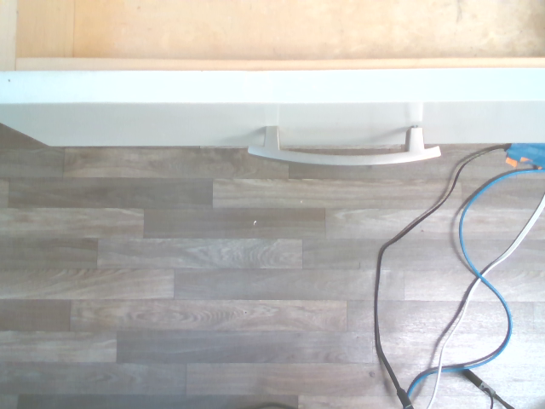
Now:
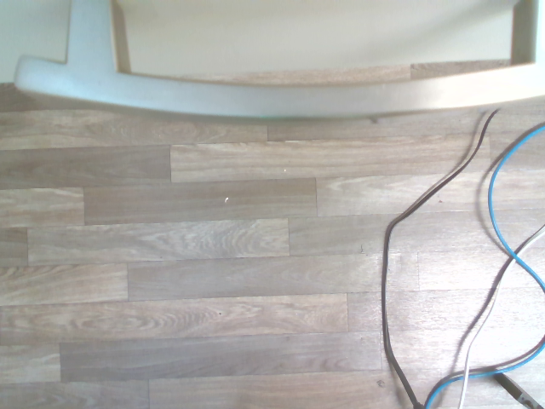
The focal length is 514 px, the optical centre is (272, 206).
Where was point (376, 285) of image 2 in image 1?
[370, 294]
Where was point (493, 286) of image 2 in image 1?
[463, 299]
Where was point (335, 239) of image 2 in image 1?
[339, 257]
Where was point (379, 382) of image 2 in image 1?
[370, 373]
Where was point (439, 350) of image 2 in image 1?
[419, 349]
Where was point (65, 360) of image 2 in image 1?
[121, 345]
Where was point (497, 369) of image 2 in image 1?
[465, 366]
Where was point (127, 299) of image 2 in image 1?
[173, 298]
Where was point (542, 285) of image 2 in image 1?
[502, 300]
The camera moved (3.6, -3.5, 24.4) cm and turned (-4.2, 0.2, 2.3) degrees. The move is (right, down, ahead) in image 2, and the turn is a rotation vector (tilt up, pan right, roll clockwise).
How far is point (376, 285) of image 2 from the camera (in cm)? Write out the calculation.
In image 1: (370, 294)
Lens distortion: small
Without the rotation = (370, 294) rotated by (4.2, -0.2, -2.3) degrees = (370, 252)
Parallax in y = 252 - 285 = -33 px
Pixels from centre = 252 - 206 = 46 px
Depth = (focal length * move down - pixels from centre * move ahead) / parallax = (514 * (-3.5) - 46 * 24.4) / (-33) = (-1799 - 1122.4) / (-33) = -2921.4 / (-33) = 88.5 cm
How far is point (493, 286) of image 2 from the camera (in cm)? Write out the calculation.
In image 1: (463, 299)
Lens distortion: small
Without the rotation = (463, 299) rotated by (4.2, -0.2, -2.3) degrees = (462, 253)
Parallax in y = 253 - 286 = -33 px
Pixels from centre = 253 - 206 = 47 px
Depth = (focal length * move down - pixels from centre * move ahead) / parallax = (514 * (-3.5) - 47 * 24.4) / (-33) = (-1799 - 1146.8) / (-33) = -2945.8 / (-33) = 89.3 cm
